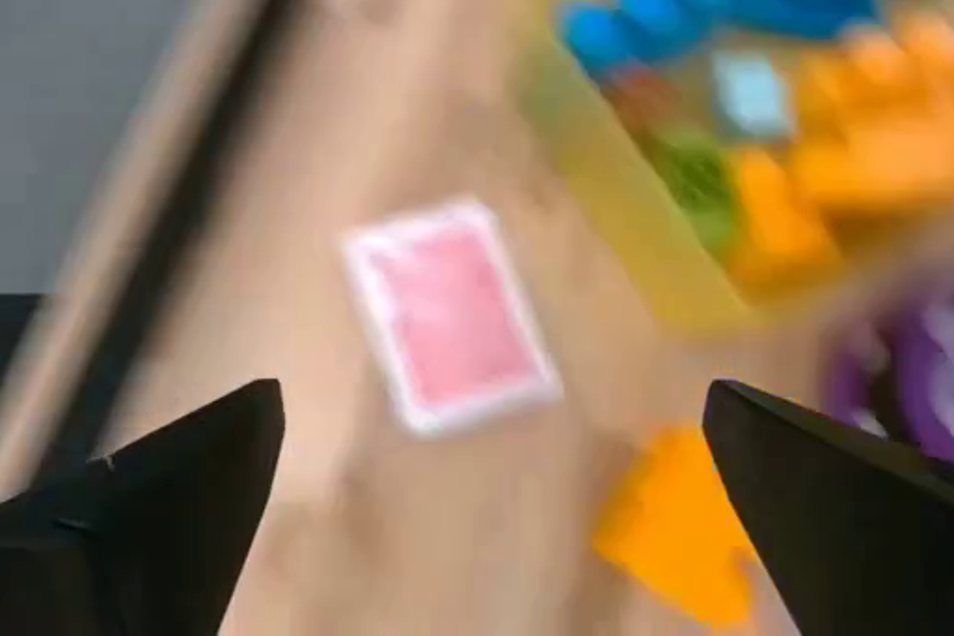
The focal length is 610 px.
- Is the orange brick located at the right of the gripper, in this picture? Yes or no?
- Yes
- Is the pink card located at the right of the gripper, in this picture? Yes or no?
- No
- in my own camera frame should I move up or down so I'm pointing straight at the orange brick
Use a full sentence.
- To be aimed dead at the orange brick, I should move in my camera view down.
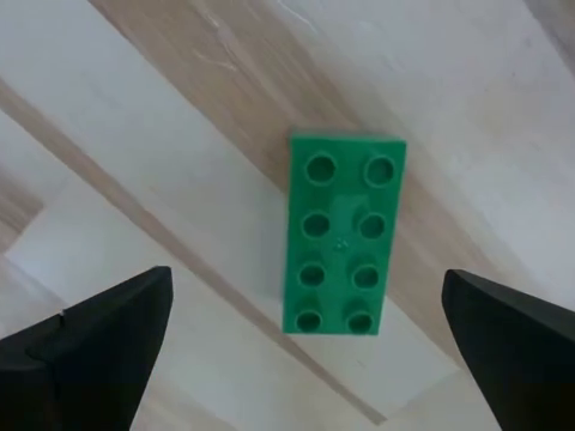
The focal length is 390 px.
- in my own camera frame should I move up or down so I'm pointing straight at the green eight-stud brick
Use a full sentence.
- To be aimed dead at the green eight-stud brick, I should move in my camera view up.
